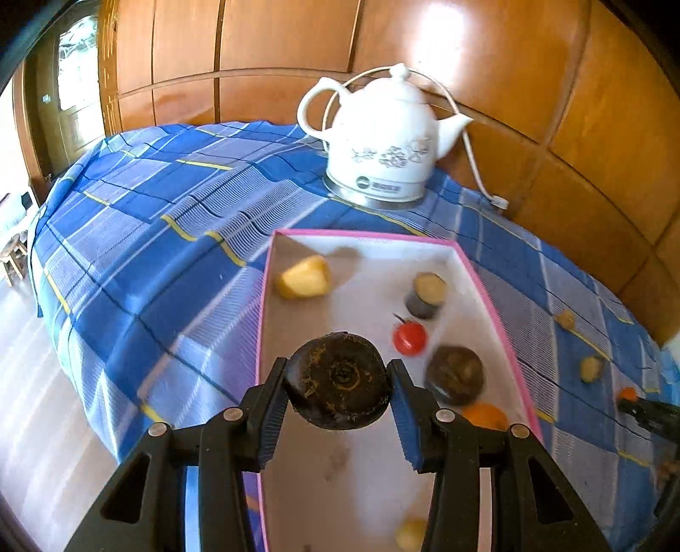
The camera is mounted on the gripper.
What's the camera's distance to the surface at [383, 240] (millimetres)? Roughly is fine. Just the number. 245
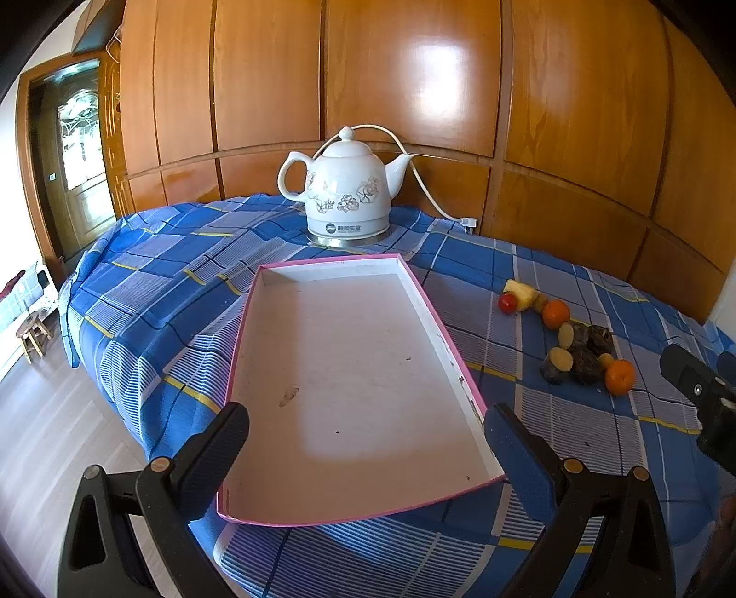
What's the camera's distance to the surface at [301, 360] (millimetres)? Roughly is fine. Just the number. 259
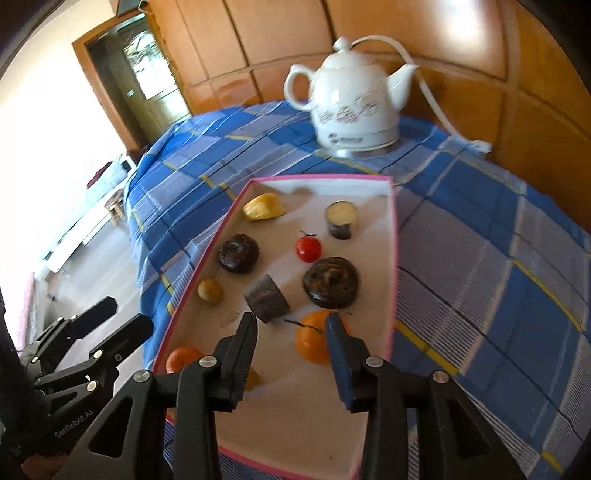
What's the camera's distance to the surface at [262, 438] (millimetres)? Roughly is fine. Just the number. 137
